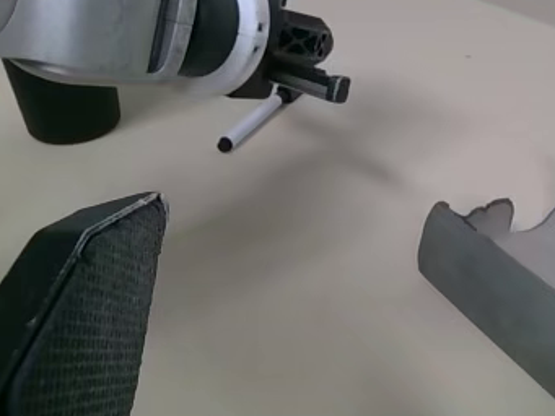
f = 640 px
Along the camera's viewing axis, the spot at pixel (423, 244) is 29 cm out.
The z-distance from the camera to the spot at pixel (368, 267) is 30 cm.
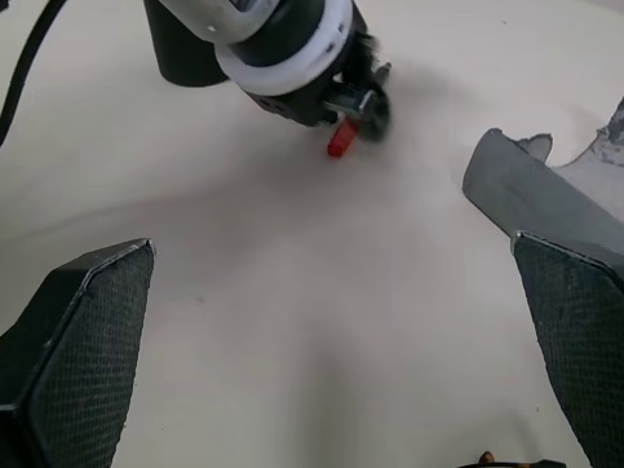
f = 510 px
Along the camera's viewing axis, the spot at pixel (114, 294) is 8 cm out.
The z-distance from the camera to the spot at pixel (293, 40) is 21 cm.
